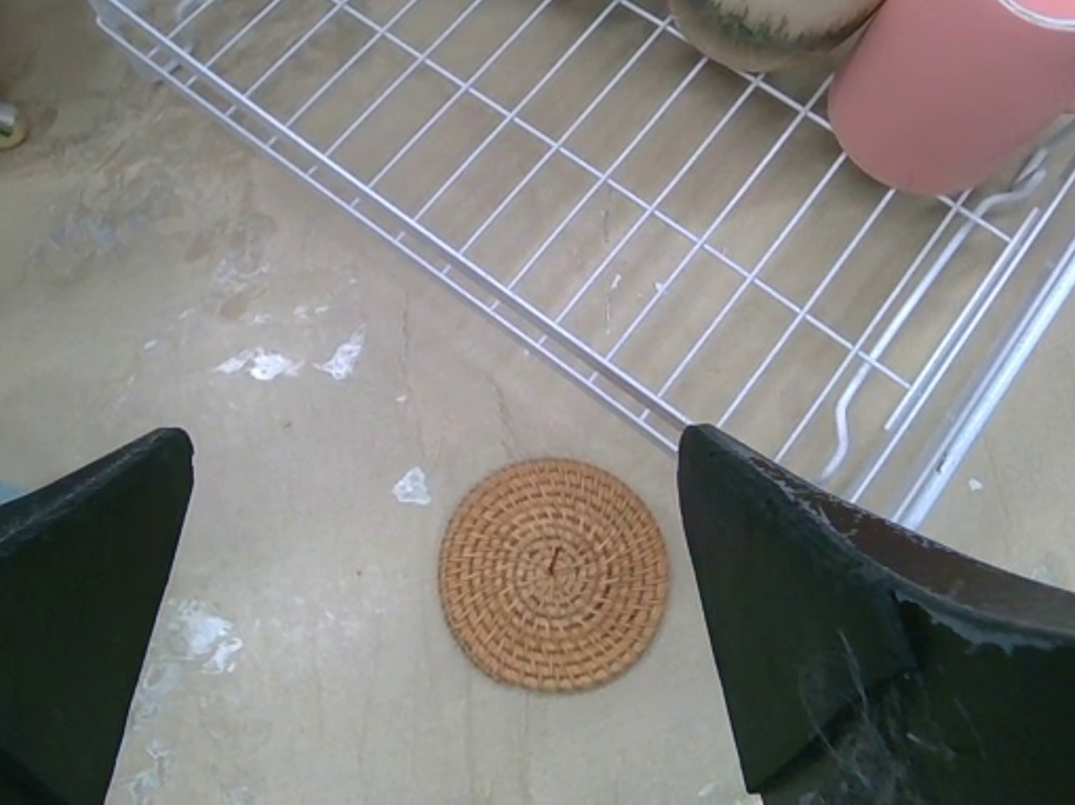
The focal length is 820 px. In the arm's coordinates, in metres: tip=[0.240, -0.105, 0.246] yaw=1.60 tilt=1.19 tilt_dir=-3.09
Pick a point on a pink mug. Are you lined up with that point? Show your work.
Pink mug: at (995, 41)
Where the gripper would land if lowered vertically: (484, 541)
Gap right in the picture ≈ 0.183 m
Gap up in the picture ≈ 0.154 m
Picture right, in the arm's axes = (cos(yaw), sin(yaw)) = (cos(1.60), sin(1.60)) = (-0.029, 1.000)
Picture up, in the arm's axes = (-sin(yaw), cos(yaw)) = (-1.000, -0.029)
Move = gap right × picture right + gap up × picture up = 0.183 × (-0.029, 1.000) + 0.154 × (-1.000, -0.029) = (-0.159, 0.179) m
New position = tip + move = (0.240, -0.105) + (-0.159, 0.179) = (0.081, 0.074) m
Length of the move = √((-0.159)² + 0.179²) = 0.239 m
Lined up (within 0.02 m)? 0.239 ≥ 0.02, so no
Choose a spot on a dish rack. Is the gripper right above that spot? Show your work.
Dish rack: at (652, 209)
Where the gripper would land if lowered vertically: (484, 541)
Gap right in the picture ≈ 0.085 m
Gap up in the picture ≈ 0.159 m
Picture right, in the arm's axes = (cos(yaw), sin(yaw)) = (cos(1.60), sin(1.60)) = (-0.029, 1.000)
Picture up, in the arm's axes = (-sin(yaw), cos(yaw)) = (-1.000, -0.029)
Move = gap right × picture right + gap up × picture up = 0.085 × (-0.029, 1.000) + 0.159 × (-1.000, -0.029) = (-0.161, 0.080) m
New position = tip + move = (0.240, -0.105) + (-0.161, 0.080) = (0.079, -0.025) m
Length of the move = √((-0.161)² + 0.080²) = 0.180 m
Lined up (within 0.02 m)? 0.180 ≥ 0.02, so no
